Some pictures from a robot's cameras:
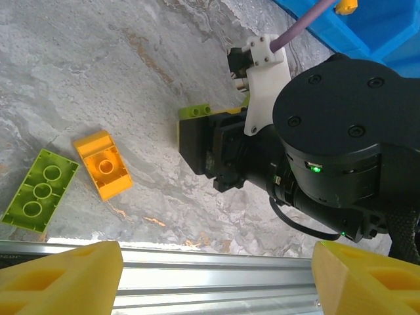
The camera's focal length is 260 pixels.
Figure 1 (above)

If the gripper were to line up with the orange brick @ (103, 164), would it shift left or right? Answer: From what I can see, left.
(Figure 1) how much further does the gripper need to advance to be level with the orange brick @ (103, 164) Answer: 14.2cm along the approach axis.
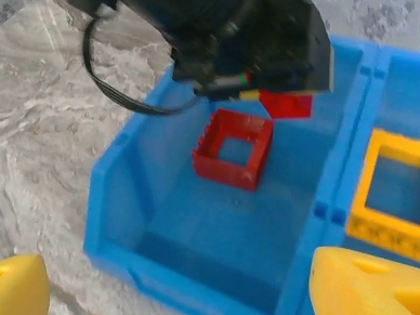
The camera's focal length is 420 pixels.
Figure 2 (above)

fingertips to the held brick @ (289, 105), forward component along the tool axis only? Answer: Roughly 20.8cm.
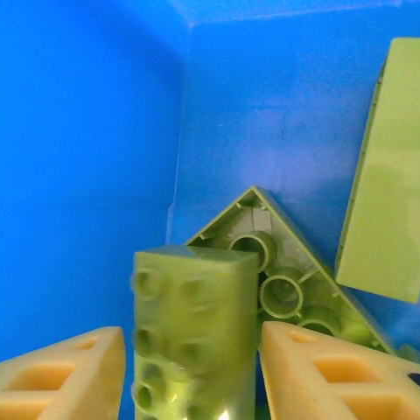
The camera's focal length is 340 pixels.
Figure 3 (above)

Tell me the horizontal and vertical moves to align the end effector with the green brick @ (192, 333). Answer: Shift it 0.0cm left and 1.1cm up.
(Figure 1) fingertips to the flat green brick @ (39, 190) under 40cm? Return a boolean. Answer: true
